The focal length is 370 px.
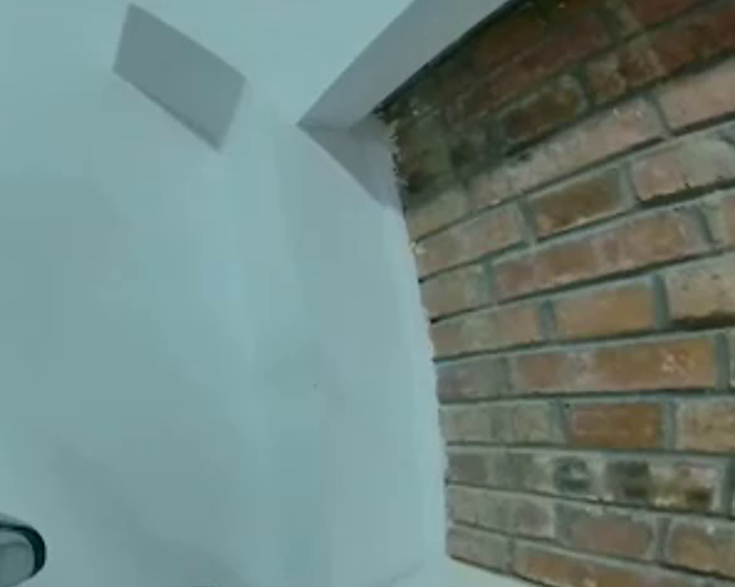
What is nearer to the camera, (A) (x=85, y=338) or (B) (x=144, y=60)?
(A) (x=85, y=338)

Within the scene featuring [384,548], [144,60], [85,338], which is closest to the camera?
[85,338]

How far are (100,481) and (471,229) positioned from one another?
0.61 metres

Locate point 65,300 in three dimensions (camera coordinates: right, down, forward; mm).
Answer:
(-396, -14, 406)

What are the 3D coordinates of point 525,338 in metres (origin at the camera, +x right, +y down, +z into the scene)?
(0.197, 0.047, 0.494)

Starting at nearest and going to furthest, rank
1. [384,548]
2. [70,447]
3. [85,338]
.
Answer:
[70,447] < [85,338] < [384,548]

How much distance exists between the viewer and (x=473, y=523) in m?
0.50

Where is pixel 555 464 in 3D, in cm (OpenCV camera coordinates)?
(24.0, 18.6, 44.4)

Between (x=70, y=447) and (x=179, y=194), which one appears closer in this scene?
(x=70, y=447)

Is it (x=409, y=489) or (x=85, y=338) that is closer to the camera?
(x=85, y=338)

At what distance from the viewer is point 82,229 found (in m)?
0.45

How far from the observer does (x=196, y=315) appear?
20.57 inches

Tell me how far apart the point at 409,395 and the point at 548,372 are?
0.19m

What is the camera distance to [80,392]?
38.2cm

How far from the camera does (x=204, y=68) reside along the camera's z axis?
54.3 centimetres

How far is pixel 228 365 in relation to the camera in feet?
1.74

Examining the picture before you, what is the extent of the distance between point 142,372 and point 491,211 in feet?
1.69

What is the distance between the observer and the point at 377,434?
50.2 centimetres

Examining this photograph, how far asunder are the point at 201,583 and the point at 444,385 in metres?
0.47

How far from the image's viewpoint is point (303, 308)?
19.04 inches

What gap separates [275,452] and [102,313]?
327mm

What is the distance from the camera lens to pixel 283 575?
476 millimetres

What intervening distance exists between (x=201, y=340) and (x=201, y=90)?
0.41 meters
